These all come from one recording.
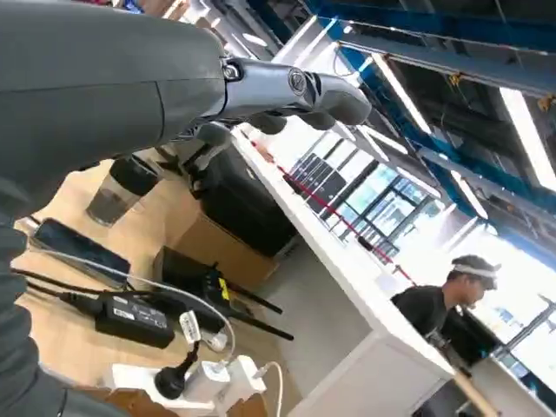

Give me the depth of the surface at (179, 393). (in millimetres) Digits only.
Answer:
444
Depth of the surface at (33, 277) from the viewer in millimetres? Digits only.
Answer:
490
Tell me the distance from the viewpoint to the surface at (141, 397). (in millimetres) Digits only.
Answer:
337
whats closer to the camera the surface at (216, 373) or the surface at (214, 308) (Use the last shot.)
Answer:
surface at (216, 373)
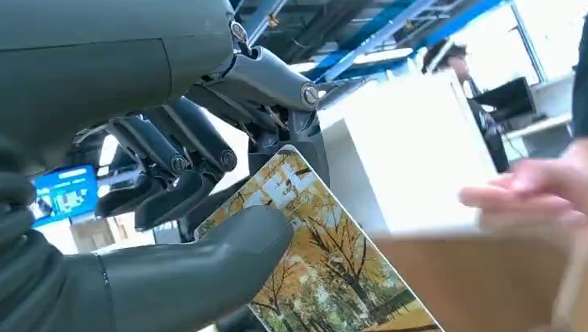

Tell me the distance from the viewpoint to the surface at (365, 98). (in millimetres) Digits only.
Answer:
400
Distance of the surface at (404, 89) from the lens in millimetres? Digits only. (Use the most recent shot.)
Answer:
429
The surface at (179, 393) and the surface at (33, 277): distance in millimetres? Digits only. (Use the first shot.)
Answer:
249
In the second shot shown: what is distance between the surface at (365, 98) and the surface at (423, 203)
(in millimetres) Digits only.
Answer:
134
